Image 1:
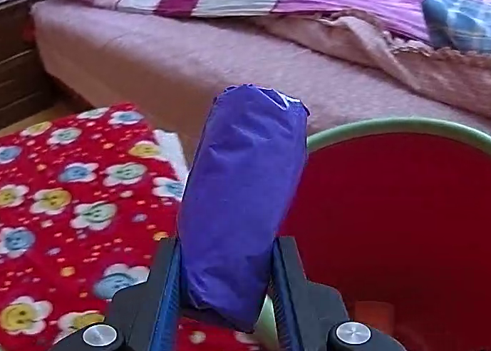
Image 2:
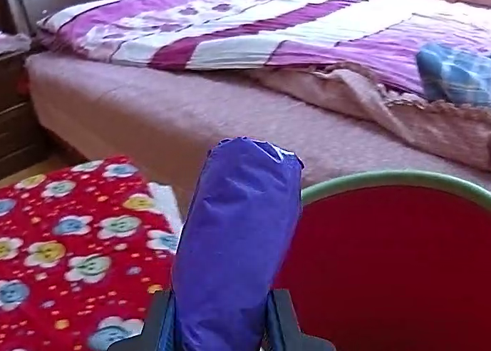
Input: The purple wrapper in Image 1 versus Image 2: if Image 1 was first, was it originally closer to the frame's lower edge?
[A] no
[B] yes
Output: A
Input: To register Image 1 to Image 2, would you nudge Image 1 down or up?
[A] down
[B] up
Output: A
